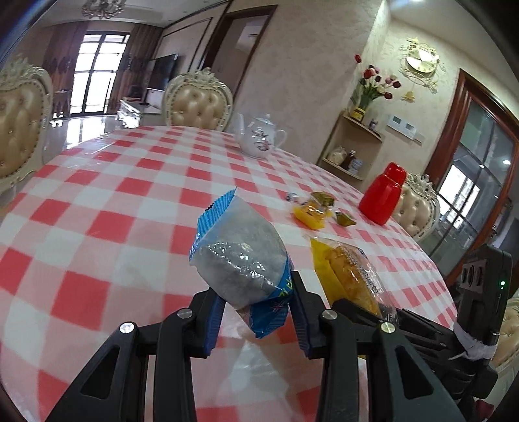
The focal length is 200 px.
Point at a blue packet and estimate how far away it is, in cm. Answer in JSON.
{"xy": [238, 252], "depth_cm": 9.1}
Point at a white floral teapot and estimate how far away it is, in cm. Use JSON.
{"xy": [256, 138], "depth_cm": 63.6}
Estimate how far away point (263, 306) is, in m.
0.096
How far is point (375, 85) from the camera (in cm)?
97.0
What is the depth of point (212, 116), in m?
1.202
